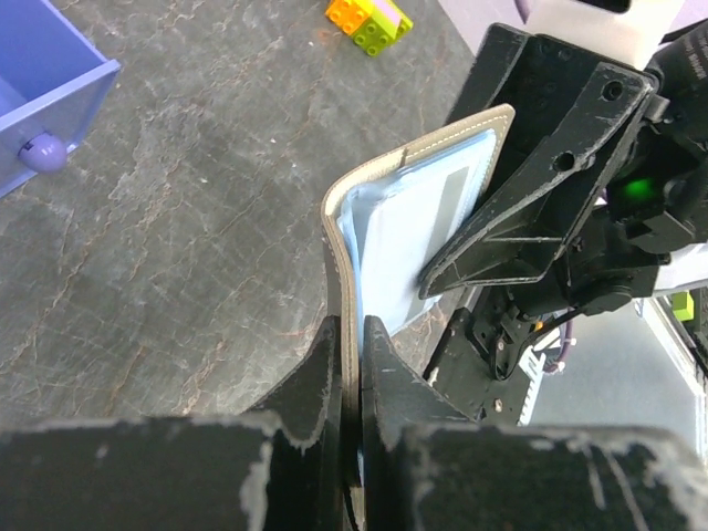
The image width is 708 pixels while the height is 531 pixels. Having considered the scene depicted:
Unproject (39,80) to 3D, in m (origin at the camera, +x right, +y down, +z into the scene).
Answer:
(-0.158, -0.093, 0.241)

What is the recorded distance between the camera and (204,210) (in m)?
0.31

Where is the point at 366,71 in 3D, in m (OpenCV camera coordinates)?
(0.012, -0.190, 0.467)

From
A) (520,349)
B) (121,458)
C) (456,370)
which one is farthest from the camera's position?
(520,349)

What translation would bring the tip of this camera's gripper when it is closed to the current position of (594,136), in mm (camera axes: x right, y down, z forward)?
(97, -71, 41)

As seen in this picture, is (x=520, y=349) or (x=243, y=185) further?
(x=520, y=349)

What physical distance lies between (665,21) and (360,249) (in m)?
0.17

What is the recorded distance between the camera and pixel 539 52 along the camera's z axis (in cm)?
21.6

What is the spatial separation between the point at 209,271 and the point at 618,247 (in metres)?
0.33

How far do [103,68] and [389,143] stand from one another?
11.33 inches

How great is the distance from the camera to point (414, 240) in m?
0.17

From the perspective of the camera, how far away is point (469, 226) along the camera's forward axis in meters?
0.20

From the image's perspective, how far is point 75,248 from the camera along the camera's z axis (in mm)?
253

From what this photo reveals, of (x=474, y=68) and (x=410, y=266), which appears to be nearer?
(x=410, y=266)

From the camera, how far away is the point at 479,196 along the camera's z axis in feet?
0.66

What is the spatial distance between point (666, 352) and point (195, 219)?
77.9 cm

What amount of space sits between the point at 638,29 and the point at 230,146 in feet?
0.82

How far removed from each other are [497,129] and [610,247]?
0.28 meters

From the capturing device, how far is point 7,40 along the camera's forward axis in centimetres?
23.2

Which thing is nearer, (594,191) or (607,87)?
(607,87)

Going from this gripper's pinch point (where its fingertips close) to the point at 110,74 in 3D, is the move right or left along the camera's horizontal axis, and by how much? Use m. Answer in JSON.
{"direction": "left", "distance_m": 0.109}

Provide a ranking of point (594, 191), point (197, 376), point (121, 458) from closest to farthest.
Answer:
point (121, 458), point (594, 191), point (197, 376)

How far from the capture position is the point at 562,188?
0.711 ft

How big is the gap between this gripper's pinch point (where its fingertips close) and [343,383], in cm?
5.4

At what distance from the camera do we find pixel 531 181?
0.20 m

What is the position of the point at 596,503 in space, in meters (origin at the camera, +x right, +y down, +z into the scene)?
(0.015, 0.015, 0.030)

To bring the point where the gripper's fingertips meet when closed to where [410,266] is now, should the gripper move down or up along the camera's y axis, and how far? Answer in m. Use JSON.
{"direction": "up", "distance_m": 0.019}
